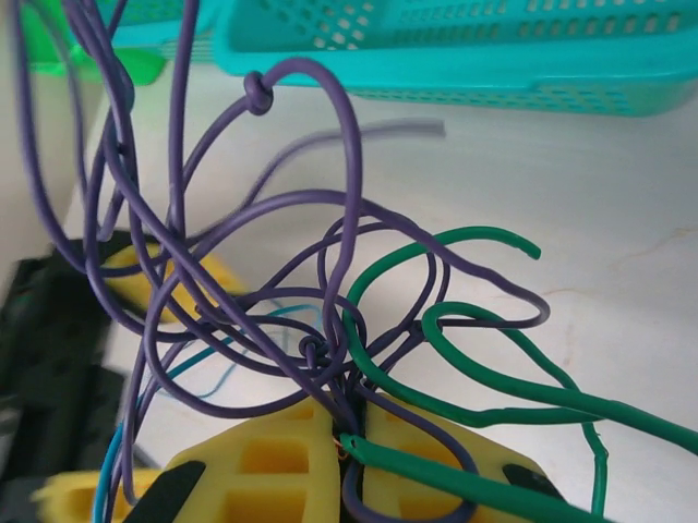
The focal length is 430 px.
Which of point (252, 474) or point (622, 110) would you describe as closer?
point (252, 474)

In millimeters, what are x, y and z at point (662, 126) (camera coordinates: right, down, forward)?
(147, -63, 198)

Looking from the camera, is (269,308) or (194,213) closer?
(269,308)

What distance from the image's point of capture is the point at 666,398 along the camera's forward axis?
180 mm

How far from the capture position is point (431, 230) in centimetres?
26.0

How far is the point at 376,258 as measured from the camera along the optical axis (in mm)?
280

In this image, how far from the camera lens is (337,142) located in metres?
0.32

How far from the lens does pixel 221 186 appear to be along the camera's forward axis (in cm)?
39.6

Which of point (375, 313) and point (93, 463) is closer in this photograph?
point (93, 463)

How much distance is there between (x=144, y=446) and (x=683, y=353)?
0.41 metres

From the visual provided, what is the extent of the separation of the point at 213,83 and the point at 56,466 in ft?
1.24

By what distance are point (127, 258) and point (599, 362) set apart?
0.22 metres

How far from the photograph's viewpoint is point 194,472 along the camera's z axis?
0.199 feet

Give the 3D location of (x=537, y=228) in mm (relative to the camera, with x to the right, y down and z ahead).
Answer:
(100, -17, 224)

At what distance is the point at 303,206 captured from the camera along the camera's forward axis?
0.33m

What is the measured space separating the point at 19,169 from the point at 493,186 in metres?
0.66

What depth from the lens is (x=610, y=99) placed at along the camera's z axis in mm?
181
